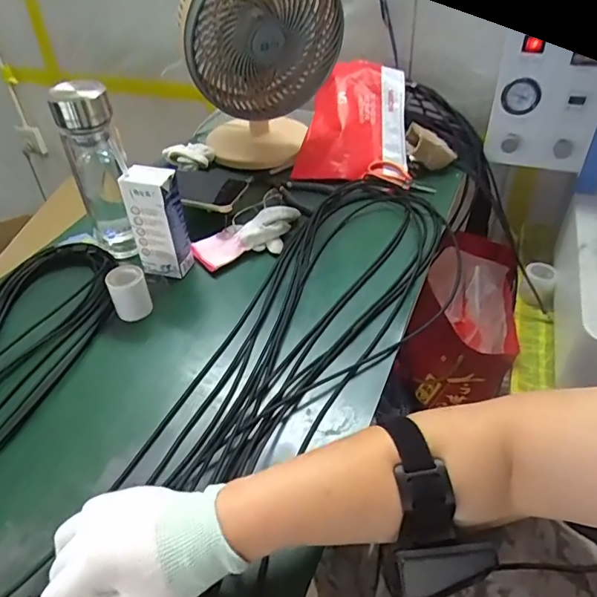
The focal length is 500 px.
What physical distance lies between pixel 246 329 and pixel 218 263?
112 millimetres

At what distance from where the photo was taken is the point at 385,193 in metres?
0.738

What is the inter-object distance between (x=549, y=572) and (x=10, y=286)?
62.6cm

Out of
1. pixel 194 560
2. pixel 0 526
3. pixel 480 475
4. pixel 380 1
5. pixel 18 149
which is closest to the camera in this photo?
pixel 194 560

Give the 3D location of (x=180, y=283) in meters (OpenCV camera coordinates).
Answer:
(-0.147, -0.019, 0.618)

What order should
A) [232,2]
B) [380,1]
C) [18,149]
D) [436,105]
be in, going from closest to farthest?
1. [232,2]
2. [436,105]
3. [380,1]
4. [18,149]

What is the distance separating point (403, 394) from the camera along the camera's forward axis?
33.61 inches

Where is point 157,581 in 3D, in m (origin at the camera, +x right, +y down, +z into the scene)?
(-0.081, 0.162, 0.285)

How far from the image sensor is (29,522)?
15.60 inches

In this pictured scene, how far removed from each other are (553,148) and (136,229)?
2.213ft

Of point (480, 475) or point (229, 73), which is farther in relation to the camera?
point (229, 73)

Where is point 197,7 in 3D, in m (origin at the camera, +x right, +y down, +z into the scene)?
(-0.126, -0.363, 0.621)

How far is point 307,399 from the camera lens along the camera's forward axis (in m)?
0.480

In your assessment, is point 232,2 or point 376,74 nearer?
point 232,2

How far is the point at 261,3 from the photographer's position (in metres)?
0.691

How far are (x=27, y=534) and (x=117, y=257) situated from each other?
37.6cm

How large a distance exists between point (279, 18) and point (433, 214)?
1.173 ft

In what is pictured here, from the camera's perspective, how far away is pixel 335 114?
0.846m

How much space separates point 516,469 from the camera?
0.333 meters

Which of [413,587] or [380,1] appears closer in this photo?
[413,587]

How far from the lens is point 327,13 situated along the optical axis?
0.710m

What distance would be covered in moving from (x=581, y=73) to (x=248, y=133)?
0.546m

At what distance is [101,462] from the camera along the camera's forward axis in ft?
1.421
